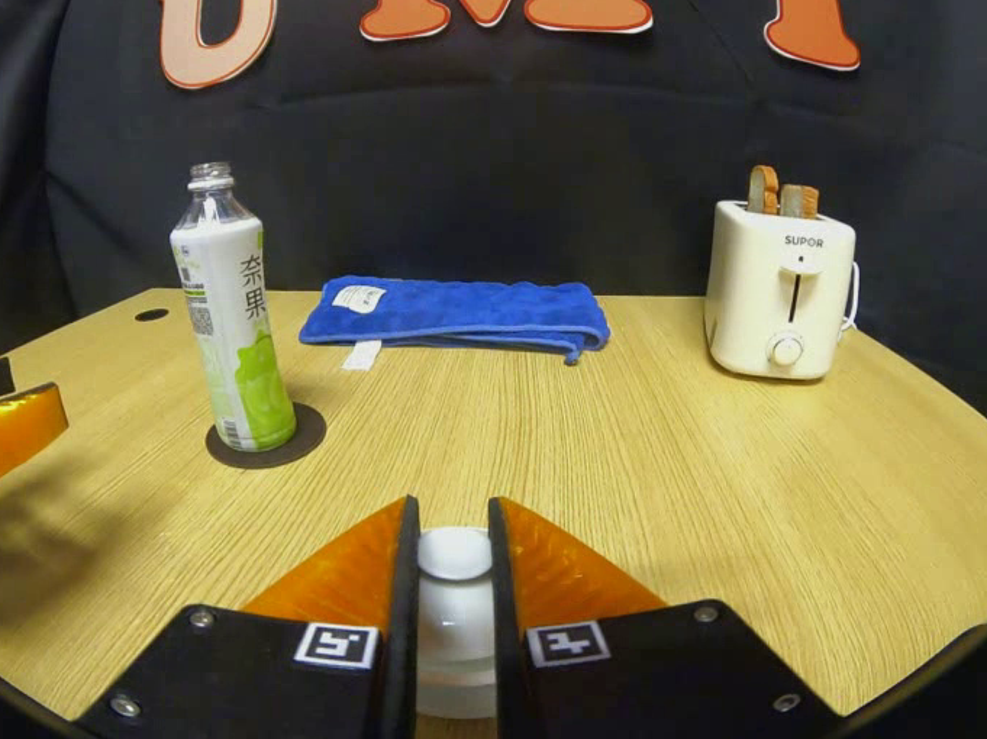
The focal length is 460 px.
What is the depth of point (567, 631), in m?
0.065
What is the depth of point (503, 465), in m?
0.275
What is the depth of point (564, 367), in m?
0.425
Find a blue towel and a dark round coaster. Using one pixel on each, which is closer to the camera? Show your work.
Blue towel: pixel (376, 309), depth ≈ 54.6 cm
Dark round coaster: pixel (310, 425), depth ≈ 32.4 cm
Compare the depths: 32.4 < 54.6
Answer: dark round coaster
